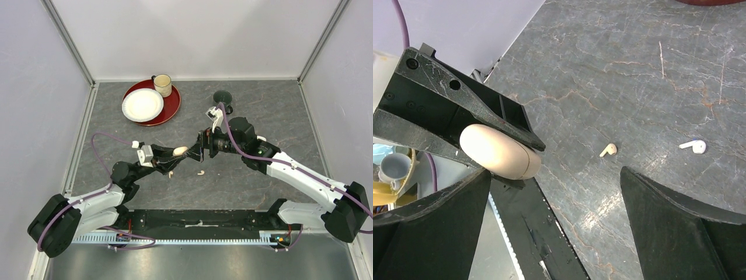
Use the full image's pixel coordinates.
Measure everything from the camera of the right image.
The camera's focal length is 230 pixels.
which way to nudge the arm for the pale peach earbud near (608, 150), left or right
right
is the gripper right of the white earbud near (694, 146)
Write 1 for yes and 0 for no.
0
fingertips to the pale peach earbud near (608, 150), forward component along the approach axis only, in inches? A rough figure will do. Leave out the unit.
6
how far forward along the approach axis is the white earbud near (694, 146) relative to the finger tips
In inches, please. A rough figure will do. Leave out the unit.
4
